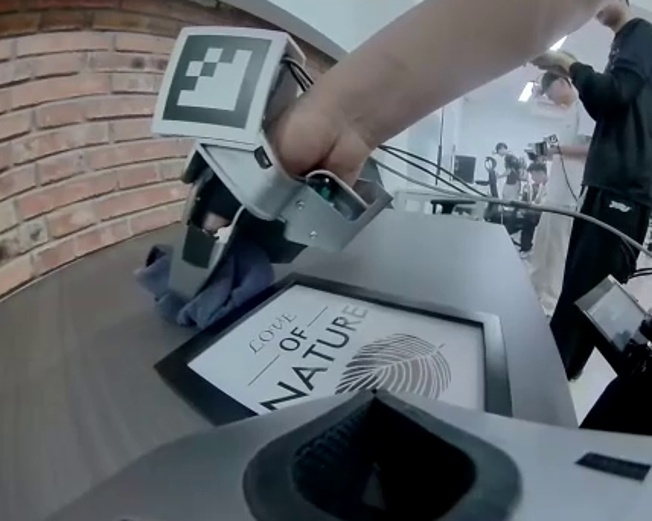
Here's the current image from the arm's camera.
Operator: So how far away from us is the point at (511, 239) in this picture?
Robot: About 39.6 cm.
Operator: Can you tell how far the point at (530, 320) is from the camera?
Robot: 15.7 cm or so.
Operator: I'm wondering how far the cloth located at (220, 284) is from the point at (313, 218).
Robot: Around 9.1 cm, point to point.
